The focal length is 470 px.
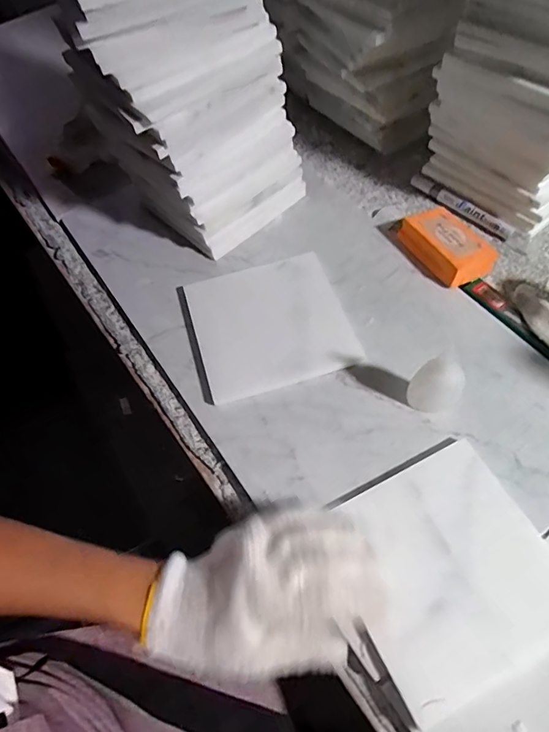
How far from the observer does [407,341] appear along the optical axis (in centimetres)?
47.3

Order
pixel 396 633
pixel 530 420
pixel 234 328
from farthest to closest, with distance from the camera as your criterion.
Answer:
pixel 234 328 → pixel 530 420 → pixel 396 633

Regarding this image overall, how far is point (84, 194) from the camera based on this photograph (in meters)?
0.660

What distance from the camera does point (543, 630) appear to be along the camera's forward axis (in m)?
0.335

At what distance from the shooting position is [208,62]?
410 millimetres

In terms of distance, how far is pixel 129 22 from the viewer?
361 millimetres

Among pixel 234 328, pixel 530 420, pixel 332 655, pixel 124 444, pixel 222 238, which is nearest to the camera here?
pixel 332 655

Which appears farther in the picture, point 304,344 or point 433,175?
point 433,175

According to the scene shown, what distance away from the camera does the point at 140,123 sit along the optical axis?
0.404m

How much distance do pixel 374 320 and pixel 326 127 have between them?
14.85 inches

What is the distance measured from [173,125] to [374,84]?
0.293 metres

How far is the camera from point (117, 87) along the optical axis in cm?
40.9

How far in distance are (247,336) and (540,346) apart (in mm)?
290

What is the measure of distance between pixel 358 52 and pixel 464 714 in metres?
0.619

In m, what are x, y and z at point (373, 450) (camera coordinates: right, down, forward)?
(0.088, 0.075, 0.422)

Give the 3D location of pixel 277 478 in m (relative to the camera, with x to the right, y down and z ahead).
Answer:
(0.003, 0.098, 0.415)

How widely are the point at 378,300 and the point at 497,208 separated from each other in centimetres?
18.3

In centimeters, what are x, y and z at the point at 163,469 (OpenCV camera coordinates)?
(-33.1, 30.9, 141.1)

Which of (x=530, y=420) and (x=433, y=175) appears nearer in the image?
(x=530, y=420)

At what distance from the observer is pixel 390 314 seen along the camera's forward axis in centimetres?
49.4

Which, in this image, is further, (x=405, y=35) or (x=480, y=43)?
(x=405, y=35)

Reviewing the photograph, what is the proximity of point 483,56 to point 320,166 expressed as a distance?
23.7 centimetres

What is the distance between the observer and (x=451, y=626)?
340 mm
